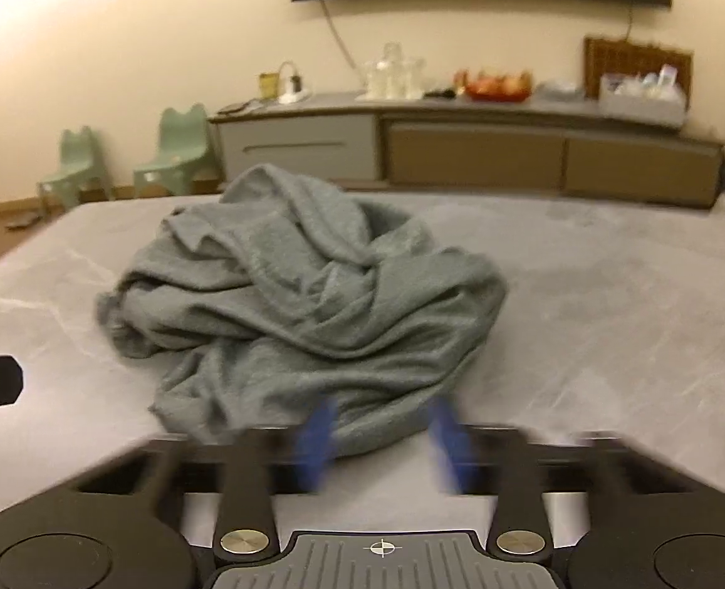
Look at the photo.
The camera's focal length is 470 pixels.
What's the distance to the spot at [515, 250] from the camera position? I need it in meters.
0.50
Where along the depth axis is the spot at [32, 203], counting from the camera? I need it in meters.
2.63
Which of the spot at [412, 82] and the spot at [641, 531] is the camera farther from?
spot at [412, 82]
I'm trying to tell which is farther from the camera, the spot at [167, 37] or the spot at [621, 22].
spot at [167, 37]
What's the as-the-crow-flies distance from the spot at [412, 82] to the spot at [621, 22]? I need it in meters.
0.85
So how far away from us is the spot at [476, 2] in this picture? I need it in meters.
1.47
